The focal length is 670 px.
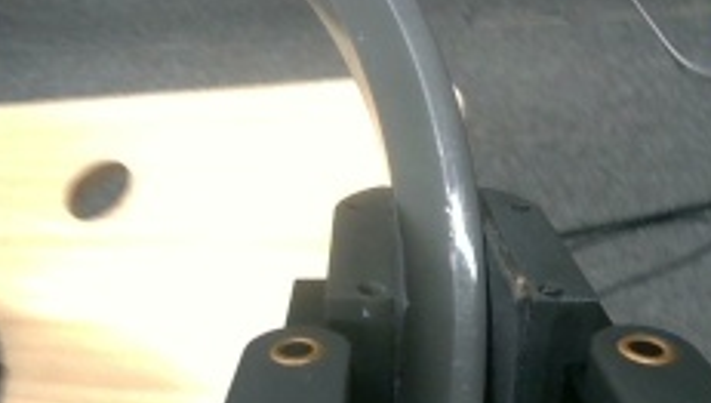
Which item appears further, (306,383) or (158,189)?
(158,189)

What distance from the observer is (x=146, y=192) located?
461mm

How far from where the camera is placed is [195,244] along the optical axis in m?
0.427

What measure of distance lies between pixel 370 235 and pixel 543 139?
113.4 centimetres

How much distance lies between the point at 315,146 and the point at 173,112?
0.122 meters

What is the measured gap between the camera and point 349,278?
77 millimetres

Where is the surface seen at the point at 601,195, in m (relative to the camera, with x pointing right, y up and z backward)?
(0.404, 0.010, -1.088)

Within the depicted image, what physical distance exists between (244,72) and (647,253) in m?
0.867

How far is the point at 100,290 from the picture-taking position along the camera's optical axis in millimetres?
427

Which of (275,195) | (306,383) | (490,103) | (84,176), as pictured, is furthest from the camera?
(490,103)

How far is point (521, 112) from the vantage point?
47.52 inches

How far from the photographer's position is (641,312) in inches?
38.68

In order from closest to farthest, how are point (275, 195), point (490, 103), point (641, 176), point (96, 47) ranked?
point (275, 195) → point (641, 176) → point (490, 103) → point (96, 47)

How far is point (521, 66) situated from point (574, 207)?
32.2cm

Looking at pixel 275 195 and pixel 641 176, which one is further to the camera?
pixel 641 176

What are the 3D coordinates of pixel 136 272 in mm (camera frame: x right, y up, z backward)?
(-138, -45, -427)

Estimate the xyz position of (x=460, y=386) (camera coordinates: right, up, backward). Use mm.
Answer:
(13, -23, -83)

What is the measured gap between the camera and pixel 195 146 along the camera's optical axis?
47.1cm

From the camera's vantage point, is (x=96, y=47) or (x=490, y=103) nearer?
(x=490, y=103)

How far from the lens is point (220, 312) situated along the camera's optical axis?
0.397 meters

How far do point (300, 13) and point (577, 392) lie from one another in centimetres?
147.8

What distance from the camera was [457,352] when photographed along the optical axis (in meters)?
0.084

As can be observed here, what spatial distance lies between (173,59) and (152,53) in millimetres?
67
